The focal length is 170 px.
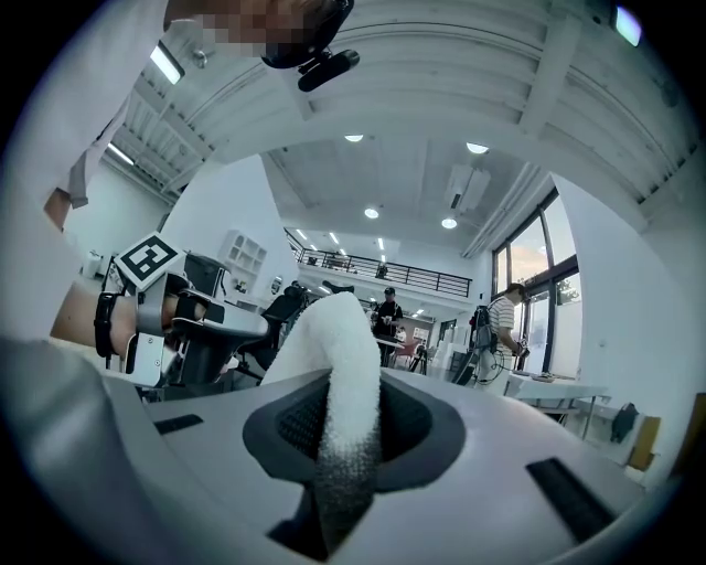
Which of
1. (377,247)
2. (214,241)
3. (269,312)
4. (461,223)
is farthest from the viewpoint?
(377,247)

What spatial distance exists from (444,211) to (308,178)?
5911mm

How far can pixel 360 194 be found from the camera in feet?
21.884

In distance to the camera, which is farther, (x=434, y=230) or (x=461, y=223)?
(x=434, y=230)

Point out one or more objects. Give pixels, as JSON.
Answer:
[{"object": "fluffy white cloth", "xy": [338, 342]}]

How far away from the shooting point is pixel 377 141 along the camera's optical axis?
4.309 meters

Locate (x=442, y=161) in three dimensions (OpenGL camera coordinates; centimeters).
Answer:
(271.5, 382.3, -420.3)

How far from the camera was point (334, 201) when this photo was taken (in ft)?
24.194

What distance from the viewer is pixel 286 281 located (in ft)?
18.254

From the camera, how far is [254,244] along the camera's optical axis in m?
3.808

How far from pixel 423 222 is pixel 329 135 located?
6580 mm

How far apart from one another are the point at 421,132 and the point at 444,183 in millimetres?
5051

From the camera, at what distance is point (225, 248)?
10.004ft

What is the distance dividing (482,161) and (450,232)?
3.462 metres

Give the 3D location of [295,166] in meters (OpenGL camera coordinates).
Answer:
(-2.575, 4.885, -5.874)

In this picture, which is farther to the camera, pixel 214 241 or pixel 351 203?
pixel 351 203

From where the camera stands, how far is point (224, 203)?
264.8cm

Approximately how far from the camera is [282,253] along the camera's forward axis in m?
5.093
